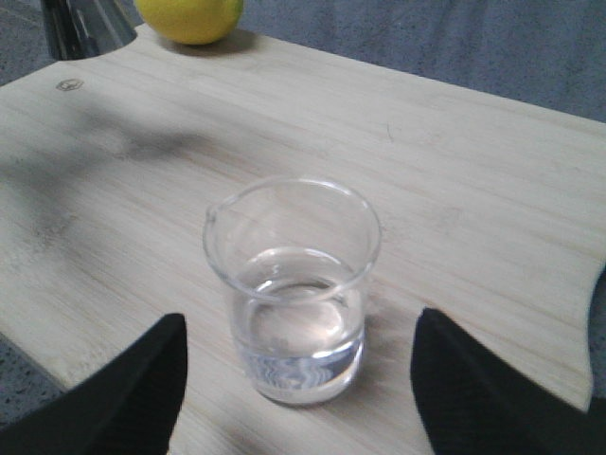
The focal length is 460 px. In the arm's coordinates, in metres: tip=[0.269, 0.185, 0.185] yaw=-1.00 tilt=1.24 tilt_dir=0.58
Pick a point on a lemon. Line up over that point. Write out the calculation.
Lemon: pixel (184, 21)
Spot straight below the gripper: (314, 430)
Offset right in the image ≈ -0.080 m
Offset up in the image ≈ 0.271 m
Image right, in the arm's axes = (cos(yaw), sin(yaw)) = (cos(-1.00), sin(-1.00)) = (0.540, -0.841)
Image up, in the arm's axes = (-sin(yaw), cos(yaw)) = (0.841, 0.540)
Move = offset right × image right + offset up × image up = -0.080 × (0.540, -0.841) + 0.271 × (0.841, 0.540) = (0.185, 0.214) m
New position = tip + move = (0.269, 0.185) + (0.185, 0.214) = (0.454, 0.399) m
Length of the move = √(0.185² + 0.214²) = 0.283 m
Lined up to begin with (within 0.02 m)? 0.283 ≥ 0.02, so no
